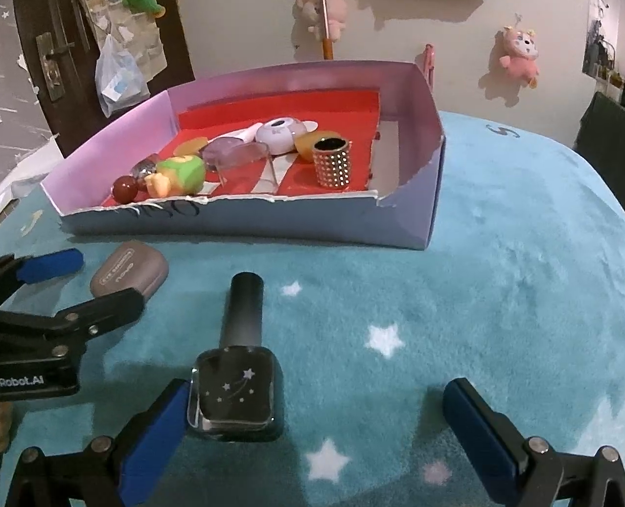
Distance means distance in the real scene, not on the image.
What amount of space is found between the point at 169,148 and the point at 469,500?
0.409 m

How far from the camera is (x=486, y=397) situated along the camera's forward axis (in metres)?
0.097

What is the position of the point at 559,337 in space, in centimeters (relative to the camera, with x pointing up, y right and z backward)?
(-3.7, 12.5, -10.8)

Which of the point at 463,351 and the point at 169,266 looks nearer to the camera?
the point at 463,351

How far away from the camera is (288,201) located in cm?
14.2

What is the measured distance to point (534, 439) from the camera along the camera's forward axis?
0.054 meters

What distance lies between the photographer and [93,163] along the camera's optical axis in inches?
9.59

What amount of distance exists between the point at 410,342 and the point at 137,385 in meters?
0.133

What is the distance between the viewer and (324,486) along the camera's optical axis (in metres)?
0.083

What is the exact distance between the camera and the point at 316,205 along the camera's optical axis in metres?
0.142

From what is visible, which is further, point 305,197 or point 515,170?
point 515,170

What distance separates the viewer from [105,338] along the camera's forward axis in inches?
5.57

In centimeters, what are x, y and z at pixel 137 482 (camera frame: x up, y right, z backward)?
(-5.8, -4.8, -5.2)

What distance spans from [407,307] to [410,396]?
0.043m

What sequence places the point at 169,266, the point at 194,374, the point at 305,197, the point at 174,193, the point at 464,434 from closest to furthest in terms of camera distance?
the point at 464,434, the point at 194,374, the point at 305,197, the point at 169,266, the point at 174,193

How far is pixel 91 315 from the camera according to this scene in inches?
4.35

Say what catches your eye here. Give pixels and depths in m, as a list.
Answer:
- black nail polish bottle [239,386]: 0.097 m
- grey-brown eye shadow case [129,269]: 0.153 m
- shallow cardboard box [268,220]: 0.161 m

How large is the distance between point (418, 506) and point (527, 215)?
0.637 feet
